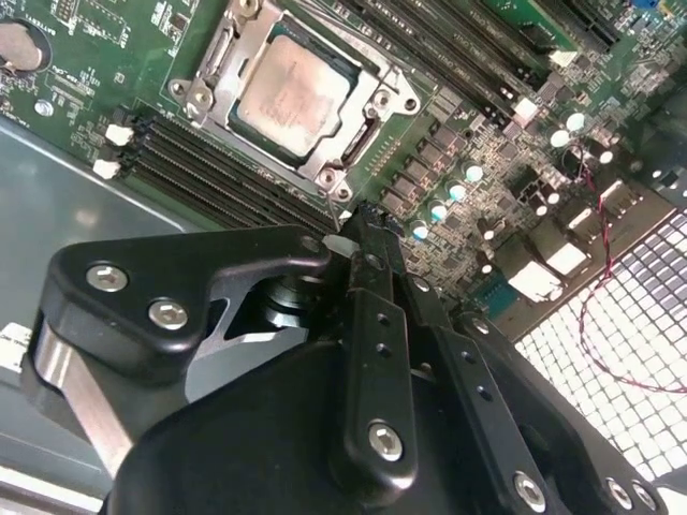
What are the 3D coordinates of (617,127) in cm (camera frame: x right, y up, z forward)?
(13.1, 6.1, 20.0)

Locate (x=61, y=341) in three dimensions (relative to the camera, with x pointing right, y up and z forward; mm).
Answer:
(-45, -14, 68)

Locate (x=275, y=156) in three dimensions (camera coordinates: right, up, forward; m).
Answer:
(-0.033, 0.049, 0.211)

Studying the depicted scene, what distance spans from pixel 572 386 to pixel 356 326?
5.77 inches

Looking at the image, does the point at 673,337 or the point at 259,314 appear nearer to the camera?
the point at 259,314

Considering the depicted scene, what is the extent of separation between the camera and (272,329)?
106 mm

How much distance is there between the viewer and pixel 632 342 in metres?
0.172

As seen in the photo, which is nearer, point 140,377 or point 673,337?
point 140,377

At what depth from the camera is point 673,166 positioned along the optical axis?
0.622 ft

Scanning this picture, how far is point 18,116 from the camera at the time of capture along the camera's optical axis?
0.209 meters

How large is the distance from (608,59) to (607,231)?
79mm

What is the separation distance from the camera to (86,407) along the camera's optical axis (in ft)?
0.220

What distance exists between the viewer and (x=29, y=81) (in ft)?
0.657

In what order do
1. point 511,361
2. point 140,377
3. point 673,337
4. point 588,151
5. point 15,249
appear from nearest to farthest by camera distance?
1. point 140,377
2. point 511,361
3. point 673,337
4. point 588,151
5. point 15,249

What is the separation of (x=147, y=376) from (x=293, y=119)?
0.154 meters

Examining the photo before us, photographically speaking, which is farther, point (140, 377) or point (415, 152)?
point (415, 152)

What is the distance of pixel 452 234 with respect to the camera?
235 millimetres

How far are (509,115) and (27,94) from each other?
8.97 inches

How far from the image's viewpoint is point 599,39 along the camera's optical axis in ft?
0.565

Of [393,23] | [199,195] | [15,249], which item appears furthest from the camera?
[15,249]

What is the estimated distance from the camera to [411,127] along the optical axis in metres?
0.204

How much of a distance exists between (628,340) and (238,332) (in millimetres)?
161

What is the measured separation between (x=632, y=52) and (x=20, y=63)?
27.1 centimetres
